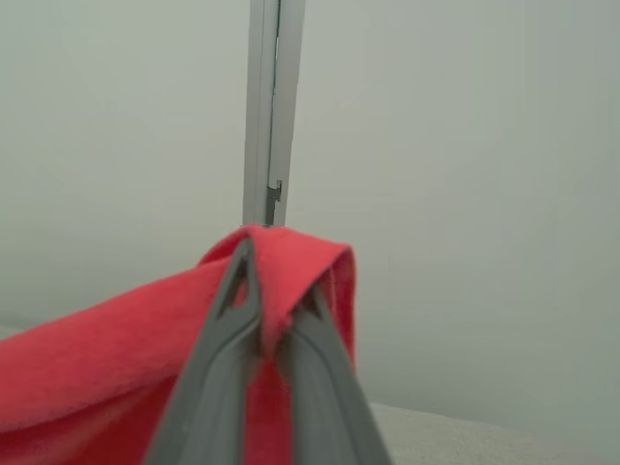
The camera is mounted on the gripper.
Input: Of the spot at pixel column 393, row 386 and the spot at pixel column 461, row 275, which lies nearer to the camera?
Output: the spot at pixel column 461, row 275
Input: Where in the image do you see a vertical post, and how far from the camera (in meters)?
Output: column 265, row 72, 0.574m
